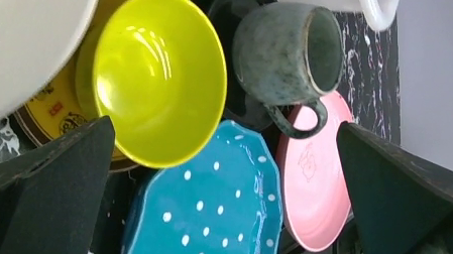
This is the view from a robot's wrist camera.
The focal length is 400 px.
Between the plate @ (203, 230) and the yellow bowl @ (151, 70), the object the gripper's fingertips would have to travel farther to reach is the plate.
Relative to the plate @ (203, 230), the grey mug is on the right in the image.
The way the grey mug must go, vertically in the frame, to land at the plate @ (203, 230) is down.
